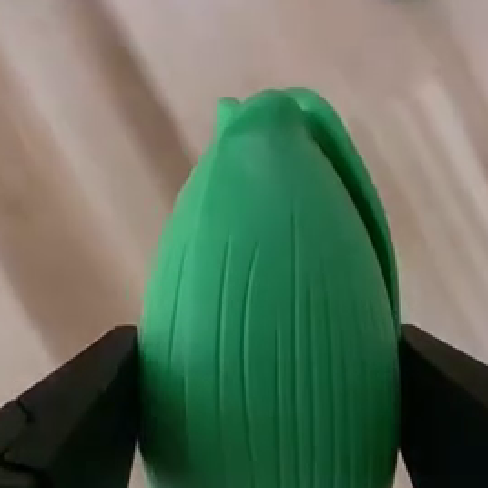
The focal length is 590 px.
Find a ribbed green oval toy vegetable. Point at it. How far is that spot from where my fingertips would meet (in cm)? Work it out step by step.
Where the fingertips would meet: pixel (275, 357), depth ~ 11.0 cm
Ribbed green oval toy vegetable: pixel (272, 301), depth ~ 8.8 cm
Forward = object depth - fingertip depth = 8.8 - 11.0 = -2.2 cm
Right of the fingertips ~ -0.2 cm
Down from the fingertips ~ -1.2 cm
Straight-line distance = sqrt(forward**2 + right**2 + down**2) = sqrt((-2.2)**2 + (-0.2)**2 + (-1.2)**2) = 2.5 cm
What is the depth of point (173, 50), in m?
0.213
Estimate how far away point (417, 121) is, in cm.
22.0
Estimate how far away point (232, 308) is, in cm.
8.8
